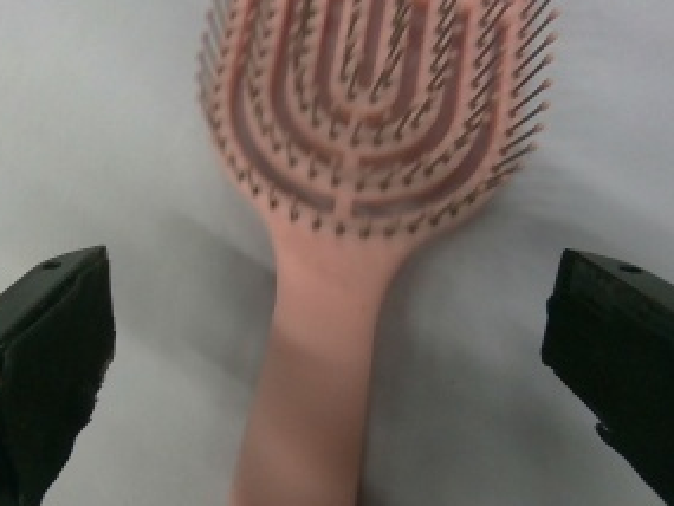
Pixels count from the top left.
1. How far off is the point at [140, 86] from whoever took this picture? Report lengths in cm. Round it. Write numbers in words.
twelve centimetres
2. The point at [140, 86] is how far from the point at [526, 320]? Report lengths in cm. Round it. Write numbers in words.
eleven centimetres
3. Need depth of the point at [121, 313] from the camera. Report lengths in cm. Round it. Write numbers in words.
twelve centimetres
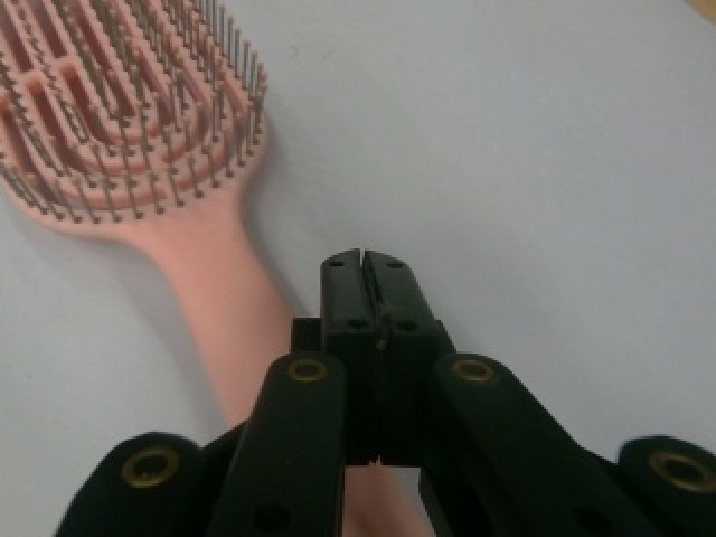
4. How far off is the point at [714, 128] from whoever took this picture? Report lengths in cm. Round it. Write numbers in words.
eighteen centimetres
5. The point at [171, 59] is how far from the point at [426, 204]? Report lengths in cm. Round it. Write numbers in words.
eight centimetres
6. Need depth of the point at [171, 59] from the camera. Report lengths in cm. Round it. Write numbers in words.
thirteen centimetres
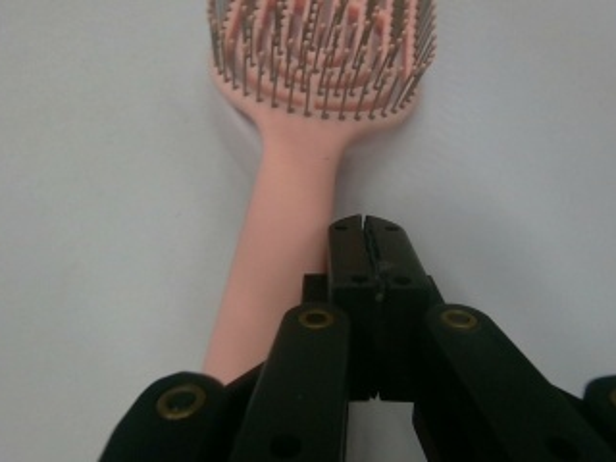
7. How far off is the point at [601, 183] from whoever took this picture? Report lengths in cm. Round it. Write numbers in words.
fourteen centimetres
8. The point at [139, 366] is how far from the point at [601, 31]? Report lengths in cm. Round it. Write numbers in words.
twenty-one centimetres
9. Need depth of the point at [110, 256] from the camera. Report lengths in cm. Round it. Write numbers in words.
twelve centimetres
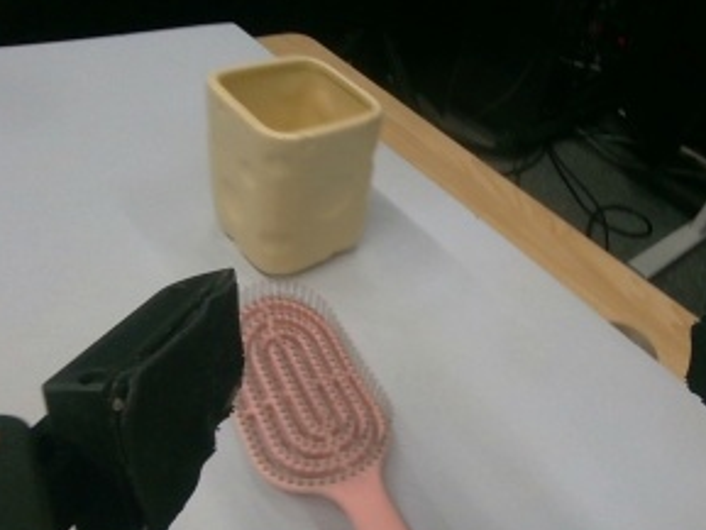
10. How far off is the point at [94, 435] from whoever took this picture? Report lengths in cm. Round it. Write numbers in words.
six centimetres
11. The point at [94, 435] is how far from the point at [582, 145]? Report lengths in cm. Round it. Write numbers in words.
two hundred three centimetres
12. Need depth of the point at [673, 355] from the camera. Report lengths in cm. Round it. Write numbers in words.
thirty-eight centimetres
